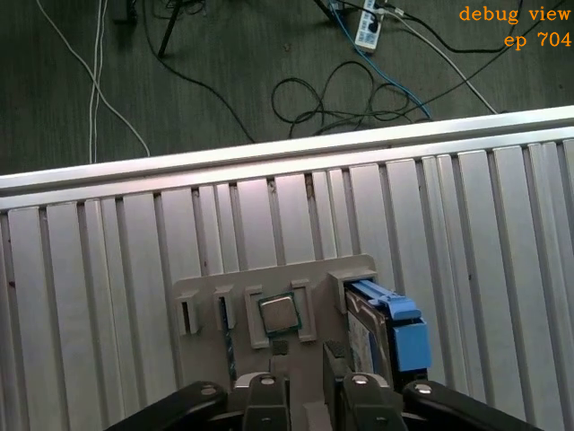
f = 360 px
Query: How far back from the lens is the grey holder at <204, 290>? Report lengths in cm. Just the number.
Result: 36
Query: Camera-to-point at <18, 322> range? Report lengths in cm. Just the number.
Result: 36
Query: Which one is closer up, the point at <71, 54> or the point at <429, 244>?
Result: point at <429, 244>
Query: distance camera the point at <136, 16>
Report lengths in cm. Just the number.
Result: 124
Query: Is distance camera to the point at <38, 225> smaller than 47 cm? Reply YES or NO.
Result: YES
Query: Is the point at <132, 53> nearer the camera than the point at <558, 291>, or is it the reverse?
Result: point at <558, 291>
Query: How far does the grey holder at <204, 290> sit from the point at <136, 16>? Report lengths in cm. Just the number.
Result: 126
